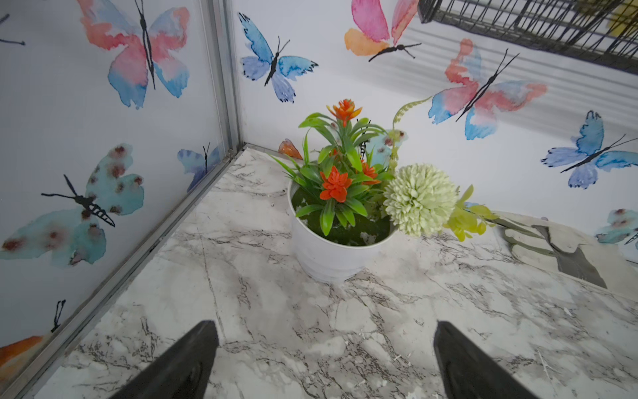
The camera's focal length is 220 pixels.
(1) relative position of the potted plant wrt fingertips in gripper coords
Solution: right: 3.1cm, up: 0.2cm, forward: 12.5cm
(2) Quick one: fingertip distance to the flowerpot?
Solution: about 13.6cm
